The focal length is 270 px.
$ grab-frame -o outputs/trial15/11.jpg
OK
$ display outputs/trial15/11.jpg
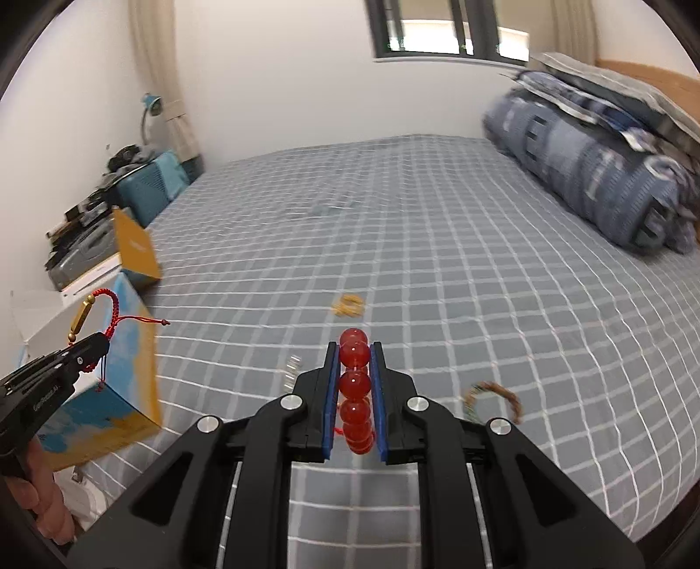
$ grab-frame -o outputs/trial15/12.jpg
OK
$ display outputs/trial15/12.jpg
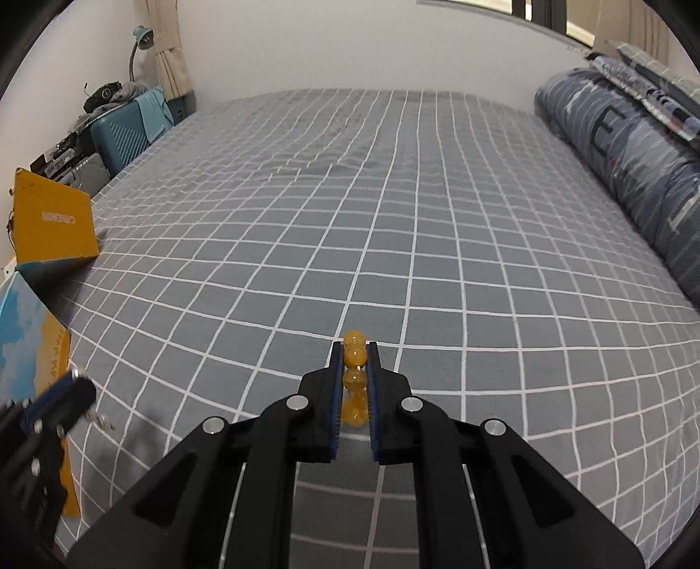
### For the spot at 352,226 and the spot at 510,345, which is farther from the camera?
It's the spot at 352,226.

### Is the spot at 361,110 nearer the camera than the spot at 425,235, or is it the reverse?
It's the spot at 425,235.

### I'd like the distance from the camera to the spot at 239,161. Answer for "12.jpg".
The spot at 239,161 sits about 500 millimetres away.

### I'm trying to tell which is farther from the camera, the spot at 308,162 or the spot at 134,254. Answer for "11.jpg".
Farther: the spot at 308,162

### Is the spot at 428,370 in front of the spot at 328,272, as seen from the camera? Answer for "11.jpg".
Yes.

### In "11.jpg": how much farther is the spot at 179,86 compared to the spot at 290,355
by 548 millimetres

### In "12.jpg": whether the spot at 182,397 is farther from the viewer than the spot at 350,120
No.

